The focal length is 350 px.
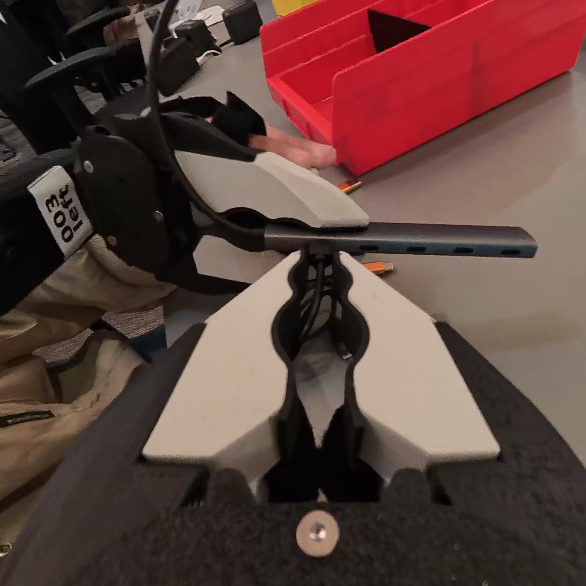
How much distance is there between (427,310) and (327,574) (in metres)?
0.21

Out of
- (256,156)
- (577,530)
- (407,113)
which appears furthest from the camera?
(407,113)

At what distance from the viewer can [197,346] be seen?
9.0 centimetres

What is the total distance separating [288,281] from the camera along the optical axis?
11.3 cm

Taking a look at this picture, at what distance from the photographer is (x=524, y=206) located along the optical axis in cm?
26.3

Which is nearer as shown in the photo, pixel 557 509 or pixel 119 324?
pixel 557 509

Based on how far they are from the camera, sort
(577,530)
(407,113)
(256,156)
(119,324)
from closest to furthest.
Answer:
(577,530) < (256,156) < (407,113) < (119,324)

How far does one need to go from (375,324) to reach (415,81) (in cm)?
29.1

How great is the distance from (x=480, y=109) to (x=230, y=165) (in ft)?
1.04

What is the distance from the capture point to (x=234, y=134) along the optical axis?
0.554ft

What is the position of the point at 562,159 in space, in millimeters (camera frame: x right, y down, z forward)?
(230, -115, 279)

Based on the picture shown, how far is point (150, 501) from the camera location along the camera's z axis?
0.06 meters

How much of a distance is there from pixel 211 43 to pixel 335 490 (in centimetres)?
95.0

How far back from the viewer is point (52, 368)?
15.21 inches

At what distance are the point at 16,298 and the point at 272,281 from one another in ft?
0.37

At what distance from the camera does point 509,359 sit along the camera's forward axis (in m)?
0.20

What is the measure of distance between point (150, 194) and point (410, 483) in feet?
0.55

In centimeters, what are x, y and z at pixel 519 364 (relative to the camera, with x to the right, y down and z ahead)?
(13.4, 4.2, 19.6)

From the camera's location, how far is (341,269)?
0.396 ft

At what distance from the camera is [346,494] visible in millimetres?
187

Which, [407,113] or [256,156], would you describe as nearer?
[256,156]

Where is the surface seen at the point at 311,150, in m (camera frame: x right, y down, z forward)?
(0.011, -0.076, 0.186)

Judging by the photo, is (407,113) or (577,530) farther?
(407,113)
